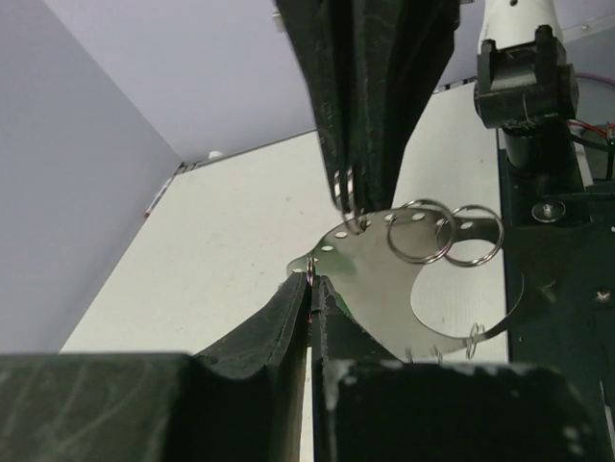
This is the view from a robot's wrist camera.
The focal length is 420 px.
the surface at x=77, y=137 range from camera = 0.834 m
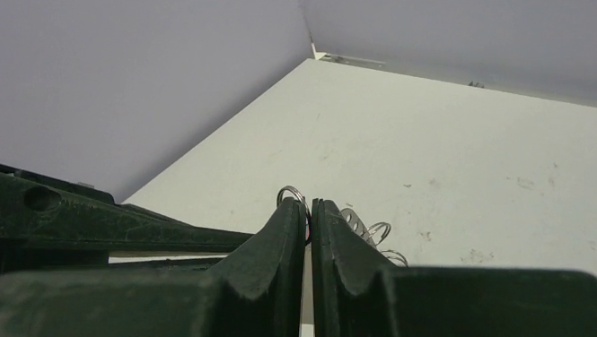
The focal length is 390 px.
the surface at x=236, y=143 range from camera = 0.789 m
